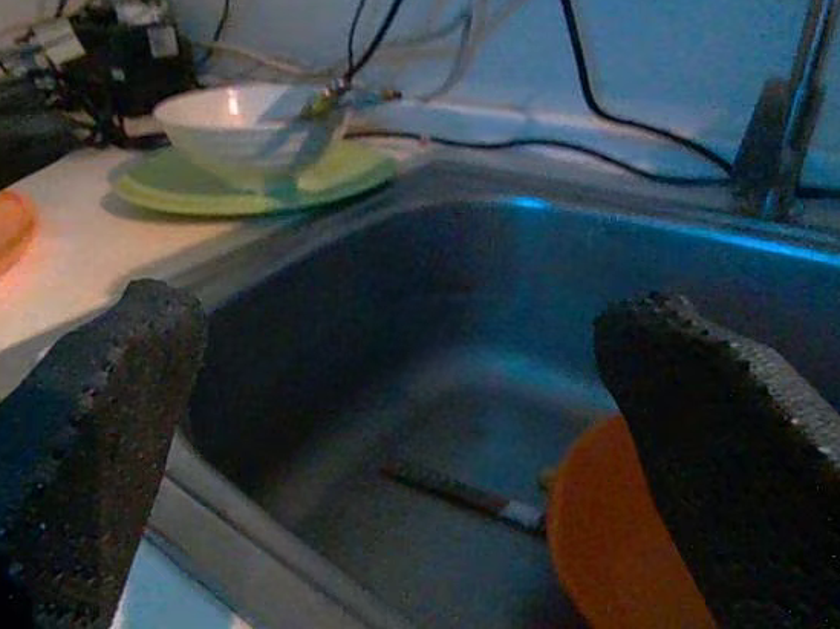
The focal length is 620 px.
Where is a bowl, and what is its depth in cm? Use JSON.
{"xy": [242, 132], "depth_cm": 44.0}
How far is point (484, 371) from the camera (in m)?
0.530
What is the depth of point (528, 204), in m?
0.490
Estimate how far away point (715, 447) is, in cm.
7.5
